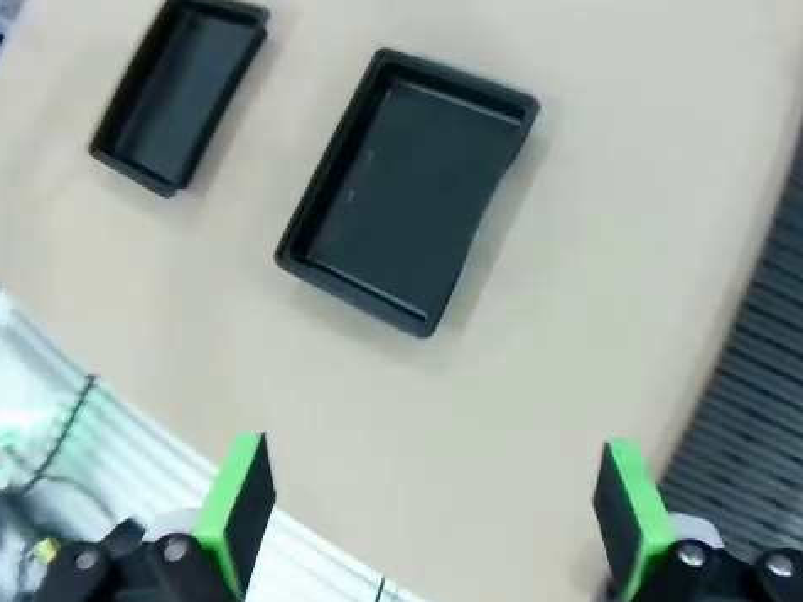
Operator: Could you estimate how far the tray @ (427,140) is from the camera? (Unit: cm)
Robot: around 46.2 cm
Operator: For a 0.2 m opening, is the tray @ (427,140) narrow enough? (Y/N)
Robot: Y
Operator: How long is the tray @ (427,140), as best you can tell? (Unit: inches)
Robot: around 7.5 in
